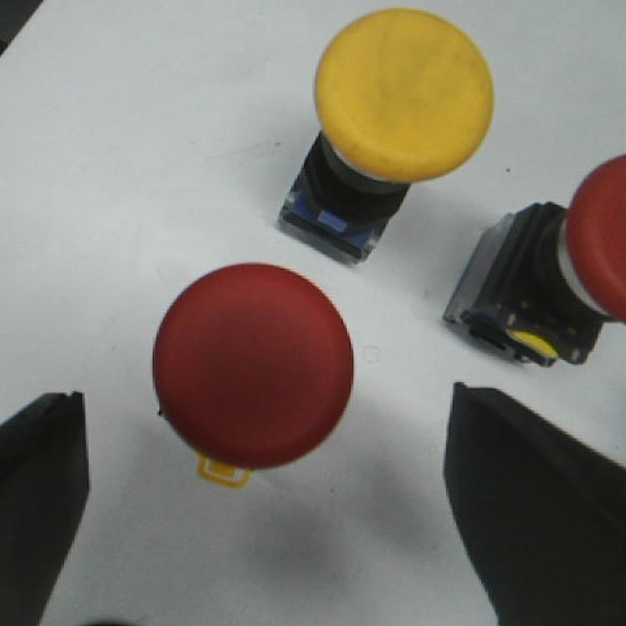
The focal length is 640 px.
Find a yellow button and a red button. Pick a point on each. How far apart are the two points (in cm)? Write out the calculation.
Yellow button: at (403, 81), depth ≈ 13.3 cm
Red button: at (253, 352), depth ≈ 11.9 cm
Gap in the image plane ≈ 6.3 cm
Depth gap = 13.3 - 11.9 = 1.4 cm
Total distance = √(gap in the image plane² + depth gap²) = √(6.3² + 1.4²) = 6.5 cm
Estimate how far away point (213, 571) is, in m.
0.182
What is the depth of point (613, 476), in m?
0.082
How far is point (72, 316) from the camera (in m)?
0.192
